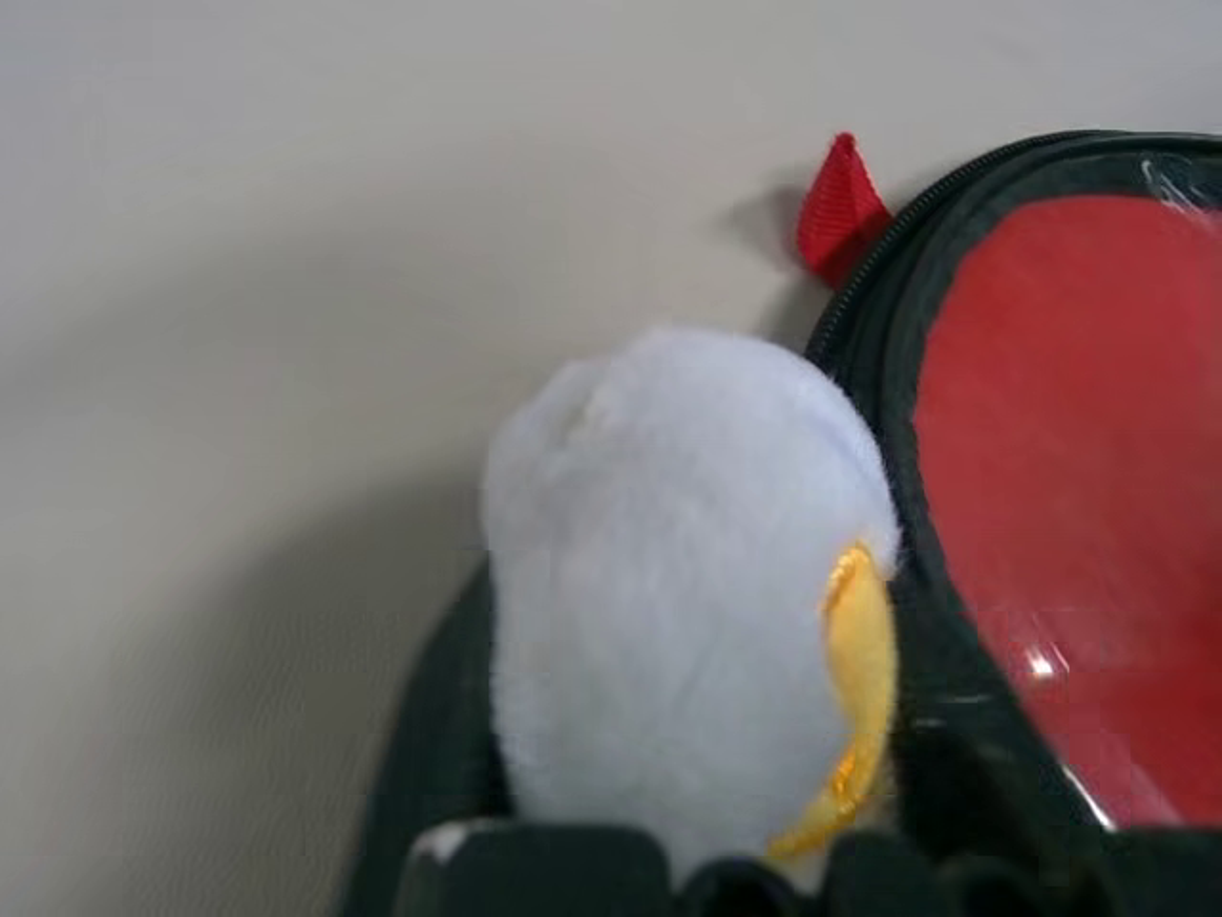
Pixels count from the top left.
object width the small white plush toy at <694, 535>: 0.04 metres
